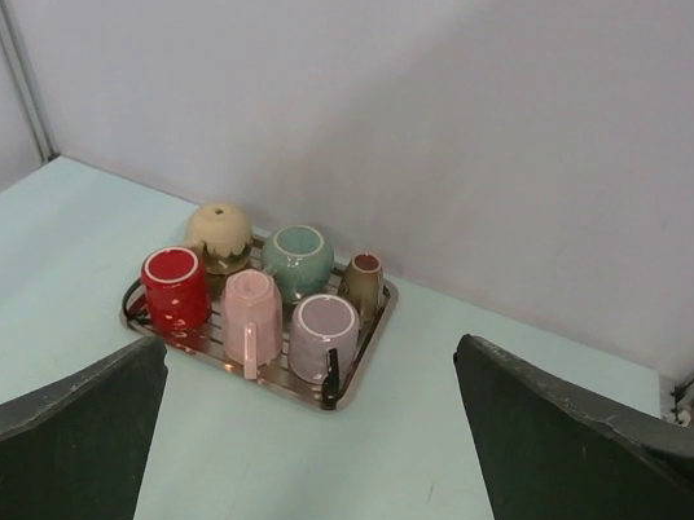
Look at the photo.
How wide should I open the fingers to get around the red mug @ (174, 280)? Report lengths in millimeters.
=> About 80mm, judging by the image.
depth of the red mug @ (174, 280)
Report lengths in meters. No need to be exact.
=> Maybe 0.65m.
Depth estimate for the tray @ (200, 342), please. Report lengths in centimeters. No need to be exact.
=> Maybe 68cm.
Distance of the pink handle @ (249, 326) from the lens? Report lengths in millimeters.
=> Depth: 604mm.
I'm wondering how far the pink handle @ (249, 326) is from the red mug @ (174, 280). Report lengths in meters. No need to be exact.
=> Roughly 0.13m.
